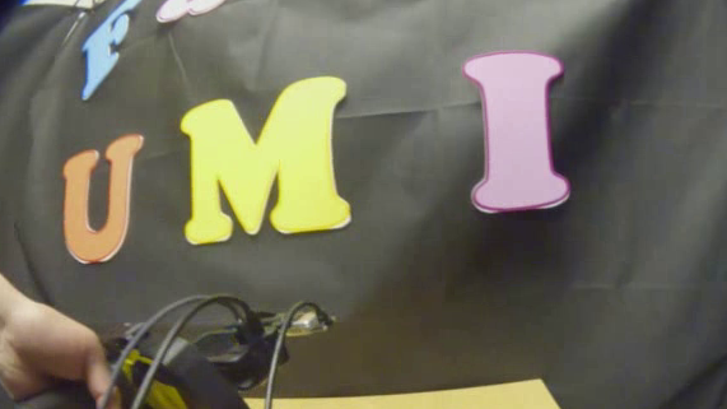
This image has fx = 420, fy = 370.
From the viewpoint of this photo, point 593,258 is 58.2 cm away.
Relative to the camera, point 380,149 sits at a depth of 68.3 cm.
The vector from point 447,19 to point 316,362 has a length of 73.0 cm.
